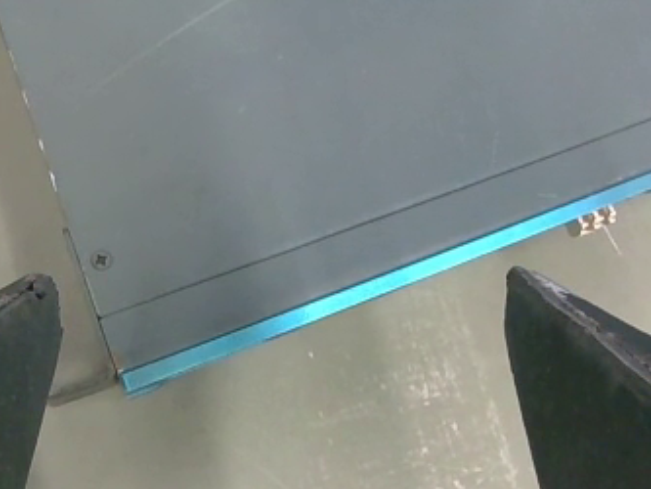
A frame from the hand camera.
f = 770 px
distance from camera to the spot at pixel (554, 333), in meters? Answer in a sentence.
Along the camera's viewing axis, the spot at pixel (554, 333) is 0.125 m out.
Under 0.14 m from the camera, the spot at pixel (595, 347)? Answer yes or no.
Yes.
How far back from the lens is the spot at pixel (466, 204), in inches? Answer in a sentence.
Looking through the camera, the spot at pixel (466, 204) is about 9.0 in away.
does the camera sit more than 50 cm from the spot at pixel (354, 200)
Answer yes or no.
No.
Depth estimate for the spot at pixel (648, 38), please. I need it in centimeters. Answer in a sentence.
The camera is separated from the spot at pixel (648, 38) by 26.0 cm.
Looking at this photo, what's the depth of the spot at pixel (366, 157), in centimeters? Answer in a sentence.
In camera coordinates, the spot at pixel (366, 157) has a depth of 22.5 cm.
